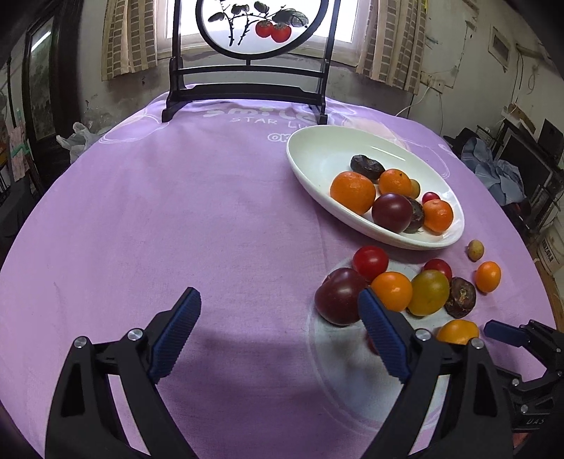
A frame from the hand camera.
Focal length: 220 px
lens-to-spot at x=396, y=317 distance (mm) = 82
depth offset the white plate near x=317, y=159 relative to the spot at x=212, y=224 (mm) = 86
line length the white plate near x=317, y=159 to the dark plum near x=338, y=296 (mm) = 208
